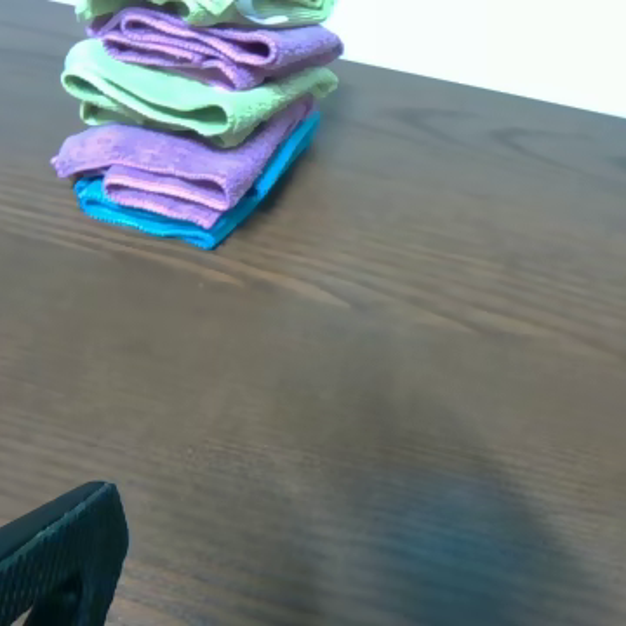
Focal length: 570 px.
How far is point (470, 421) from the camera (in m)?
0.280
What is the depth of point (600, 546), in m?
0.243
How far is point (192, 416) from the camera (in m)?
0.260
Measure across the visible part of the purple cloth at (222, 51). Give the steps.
Real size: about 14.0 cm
Opposite edges: (102, 39), (327, 63)
Apparent size = sqrt((327 - 102)^2 + (63 - 39)^2) = 226 px
